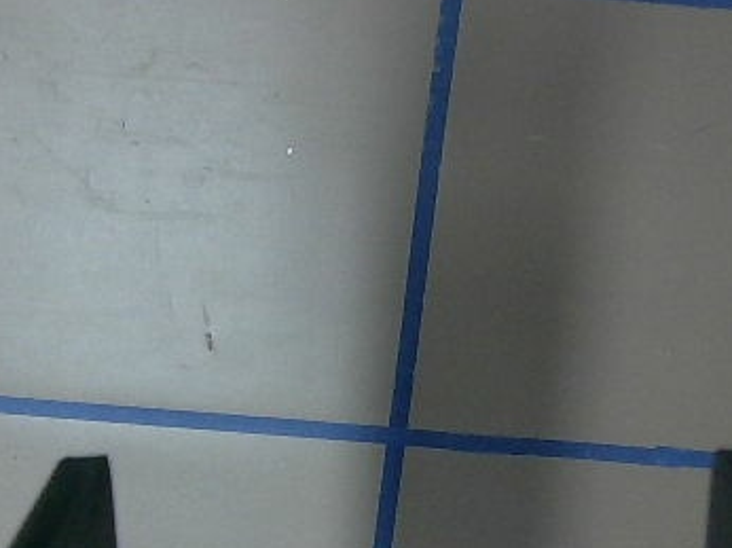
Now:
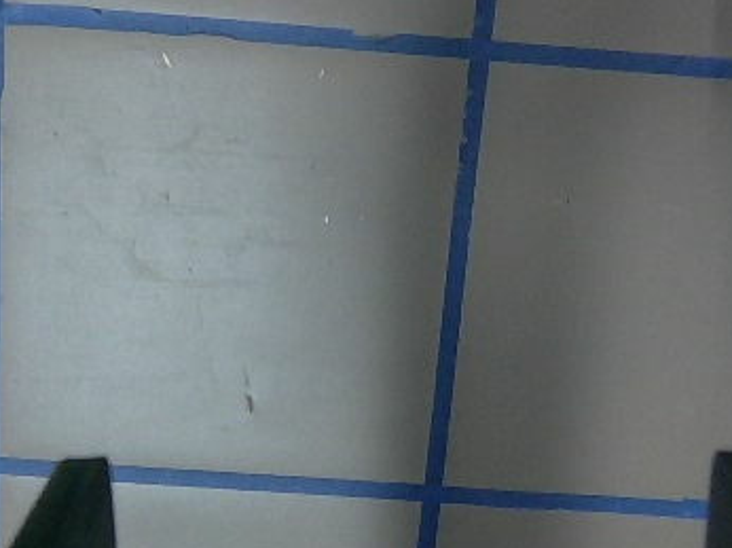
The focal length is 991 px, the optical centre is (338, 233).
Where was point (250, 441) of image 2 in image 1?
[210, 380]
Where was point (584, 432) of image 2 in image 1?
[556, 377]
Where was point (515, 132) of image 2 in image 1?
[489, 62]
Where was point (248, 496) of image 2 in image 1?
[208, 436]
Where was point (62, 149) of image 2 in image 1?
[12, 72]
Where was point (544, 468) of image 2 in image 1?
[513, 413]
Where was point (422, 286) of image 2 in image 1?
[389, 223]
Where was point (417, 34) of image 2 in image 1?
out of view
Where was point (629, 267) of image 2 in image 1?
[606, 207]
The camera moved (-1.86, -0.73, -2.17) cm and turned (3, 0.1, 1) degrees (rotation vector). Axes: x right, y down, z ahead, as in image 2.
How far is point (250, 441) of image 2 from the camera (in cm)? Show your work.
In image 1: (210, 380)
Lens distortion: small
Corrected for the turn = (210, 380) rotated by (-3, -0.1, -1) degrees = (210, 436)
Disparity in x = 210 - 250 = -40 px
Pixels from centre = 210 - 338 = -128 px
Depth = (focal length * move right - pixels from centre * move ahead) / disparity = (991 * (-1.86) - (-128) * (-2.17)) / (-40) = (-1843.26 - 277.76) / (-40) = -2121.02 / (-40) = 53.0 cm
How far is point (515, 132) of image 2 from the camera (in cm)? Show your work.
In image 1: (489, 62)
Lens distortion: small
Corrected for the turn = (489, 62) rotated by (-3, -0.1, -1) degrees = (484, 112)
Disparity in x = 484 - 515 = -31 px
Pixels from centre = 484 - 338 = 146 px
Depth = (focal length * move right - pixels from centre * move ahead) / disparity = (991 * (-1.86) - 146 * (-2.17)) / (-31) = (-1843.26 - (-316.82)) / (-31) = -1526.44 / (-31) = 49.2 cm
